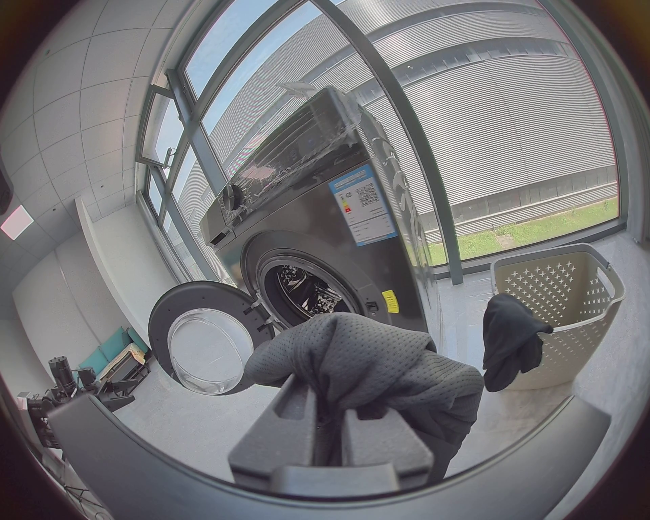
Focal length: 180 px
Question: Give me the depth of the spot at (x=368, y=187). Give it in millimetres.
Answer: About 226mm.

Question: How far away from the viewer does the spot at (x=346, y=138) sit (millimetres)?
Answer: About 195mm from the camera.

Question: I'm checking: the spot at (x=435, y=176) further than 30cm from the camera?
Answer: Yep.

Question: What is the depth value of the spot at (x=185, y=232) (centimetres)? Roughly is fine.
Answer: It's about 223cm away.

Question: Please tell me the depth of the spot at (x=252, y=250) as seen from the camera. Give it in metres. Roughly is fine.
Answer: The camera is 0.45m from the spot at (x=252, y=250).

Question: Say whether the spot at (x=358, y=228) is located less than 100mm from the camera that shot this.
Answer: Nope.

